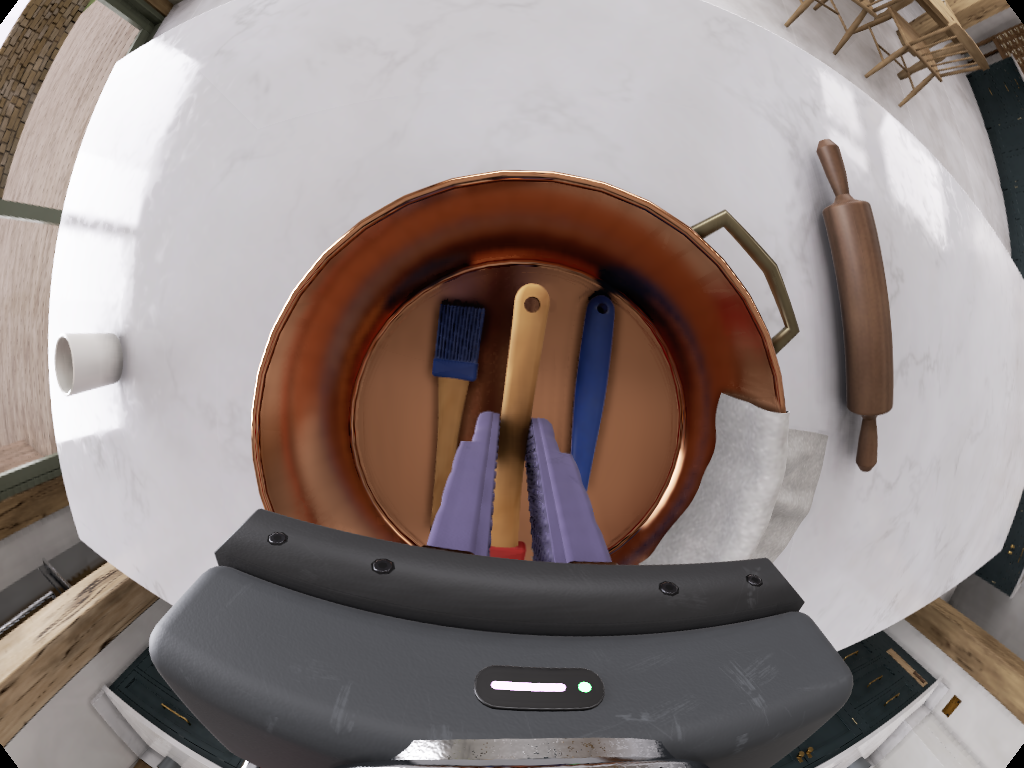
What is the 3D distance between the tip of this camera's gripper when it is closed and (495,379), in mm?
108

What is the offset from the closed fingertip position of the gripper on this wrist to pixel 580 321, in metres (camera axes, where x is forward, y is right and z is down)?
(0.096, 0.056, -0.080)

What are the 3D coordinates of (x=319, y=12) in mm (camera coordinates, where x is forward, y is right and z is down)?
(246, -228, -440)

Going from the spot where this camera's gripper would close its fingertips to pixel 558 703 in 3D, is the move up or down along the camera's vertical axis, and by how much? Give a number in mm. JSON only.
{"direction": "down", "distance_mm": 16}

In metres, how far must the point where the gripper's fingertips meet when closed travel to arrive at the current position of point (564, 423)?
0.117

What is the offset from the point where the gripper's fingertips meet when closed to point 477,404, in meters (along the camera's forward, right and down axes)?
(0.105, -0.029, -0.011)

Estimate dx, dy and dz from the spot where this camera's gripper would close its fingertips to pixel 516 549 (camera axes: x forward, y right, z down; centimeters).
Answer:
(0.5, 0.2, 7.1)

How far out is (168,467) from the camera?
32.0 cm

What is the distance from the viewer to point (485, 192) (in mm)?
197

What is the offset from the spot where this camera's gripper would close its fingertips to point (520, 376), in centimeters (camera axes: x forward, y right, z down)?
(-1.4, 0.4, -3.2)

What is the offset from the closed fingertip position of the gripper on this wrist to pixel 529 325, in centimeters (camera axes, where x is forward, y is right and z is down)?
(-1.9, 0.8, -5.8)

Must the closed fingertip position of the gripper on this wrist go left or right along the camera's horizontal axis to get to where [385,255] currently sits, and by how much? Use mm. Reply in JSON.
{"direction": "left", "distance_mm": 82}

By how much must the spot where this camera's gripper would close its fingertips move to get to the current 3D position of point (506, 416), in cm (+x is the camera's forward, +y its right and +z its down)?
(-1.0, -0.3, -1.1)

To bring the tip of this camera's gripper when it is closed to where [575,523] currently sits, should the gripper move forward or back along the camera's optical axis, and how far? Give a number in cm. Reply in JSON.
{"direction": "back", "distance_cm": 9.9}

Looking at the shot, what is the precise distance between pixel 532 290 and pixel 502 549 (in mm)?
149

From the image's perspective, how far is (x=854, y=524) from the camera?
347mm

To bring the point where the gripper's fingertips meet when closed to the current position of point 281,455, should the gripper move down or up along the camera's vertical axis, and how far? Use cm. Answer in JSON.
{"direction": "down", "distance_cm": 2.2}

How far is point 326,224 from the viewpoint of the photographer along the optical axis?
0.289m

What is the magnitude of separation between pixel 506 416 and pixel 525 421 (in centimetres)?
1.0

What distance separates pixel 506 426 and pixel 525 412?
0.041ft
